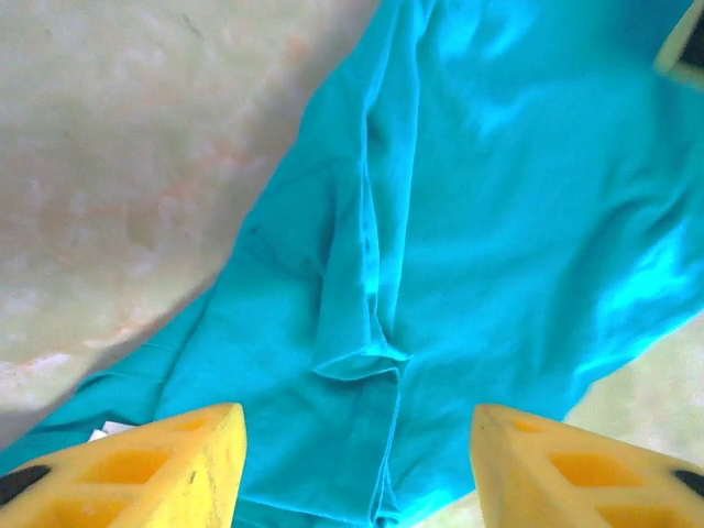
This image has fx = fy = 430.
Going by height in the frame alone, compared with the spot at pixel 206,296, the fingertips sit lower.
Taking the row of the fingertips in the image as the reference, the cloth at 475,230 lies above it.
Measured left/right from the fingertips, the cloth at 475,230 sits 6 cm to the right.
